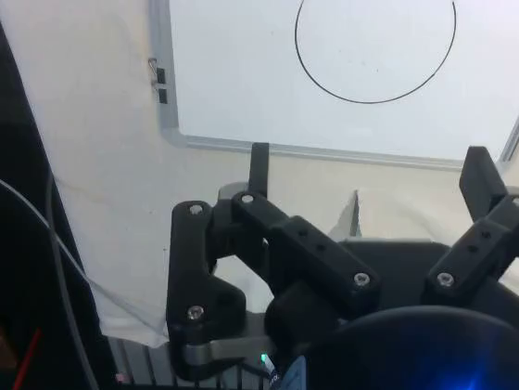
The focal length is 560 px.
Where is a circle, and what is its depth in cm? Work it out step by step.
Location: (375, 45)
Edges: (298, 51), (447, 51)
Apparent span = 447 - 298 = 149 px
Physical span ≈ 14.3 cm
Distance from the camera = focal length × physical span / apparent span = 560 × 14.3 / 149 = 53.7 cm
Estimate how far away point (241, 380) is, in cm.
107.5
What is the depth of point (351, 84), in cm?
57.8
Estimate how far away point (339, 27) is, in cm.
53.3
